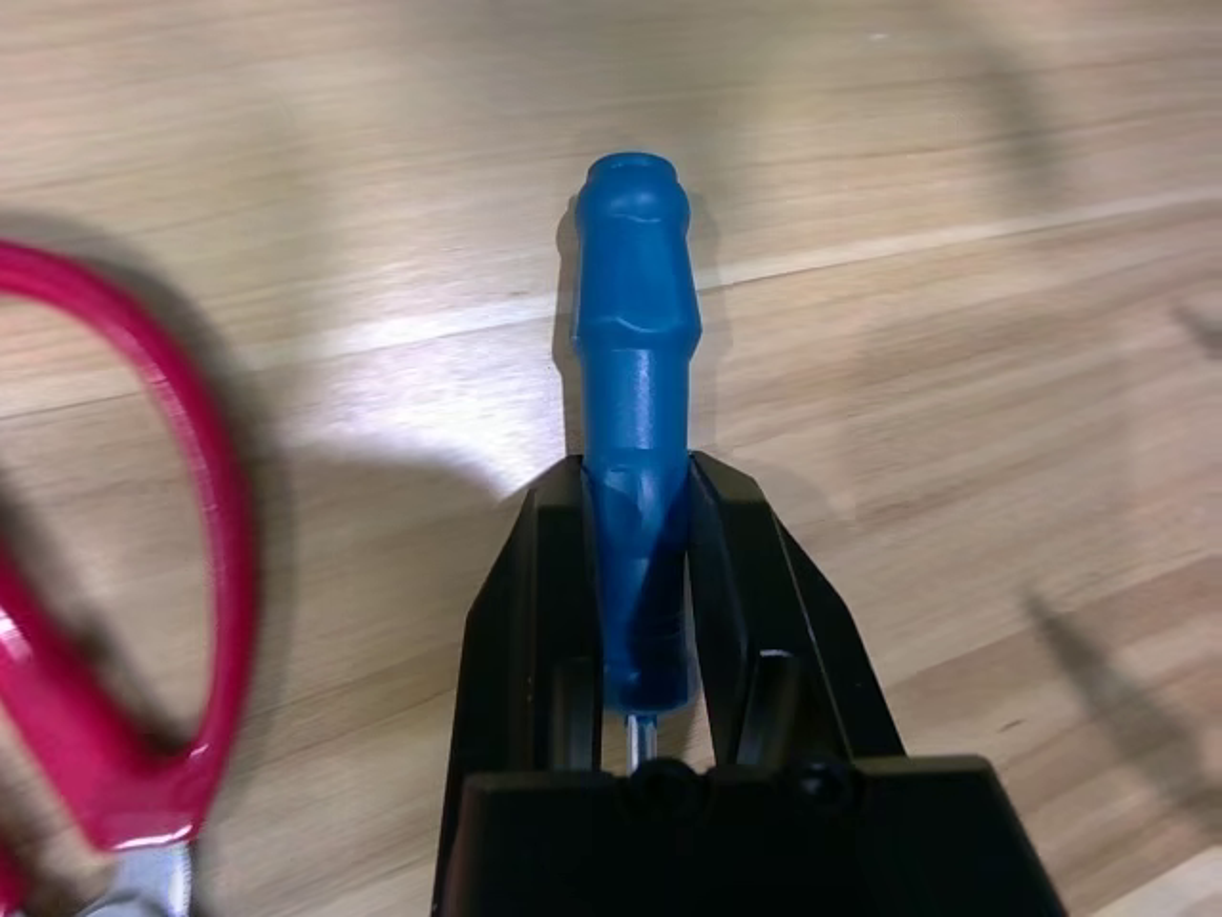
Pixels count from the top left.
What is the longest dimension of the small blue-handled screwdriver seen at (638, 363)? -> around 9.2 cm
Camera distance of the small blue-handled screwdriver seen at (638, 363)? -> around 11.7 cm
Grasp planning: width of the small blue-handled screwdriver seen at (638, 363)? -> around 1.6 cm
